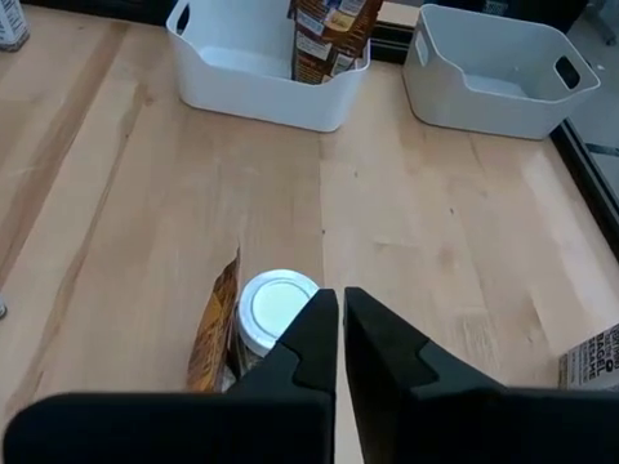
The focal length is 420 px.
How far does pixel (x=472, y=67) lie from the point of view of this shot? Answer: 58.0 cm
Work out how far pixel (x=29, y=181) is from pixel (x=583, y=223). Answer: 53.8 cm
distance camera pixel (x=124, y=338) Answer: 28.2 cm
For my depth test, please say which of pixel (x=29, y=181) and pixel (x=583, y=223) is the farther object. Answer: pixel (x=583, y=223)
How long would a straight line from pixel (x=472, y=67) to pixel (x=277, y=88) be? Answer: 31.8 cm
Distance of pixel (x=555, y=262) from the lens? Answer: 40.5 cm
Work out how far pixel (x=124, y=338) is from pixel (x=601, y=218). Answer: 47.4 cm
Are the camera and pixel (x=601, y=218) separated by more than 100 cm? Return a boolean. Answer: false
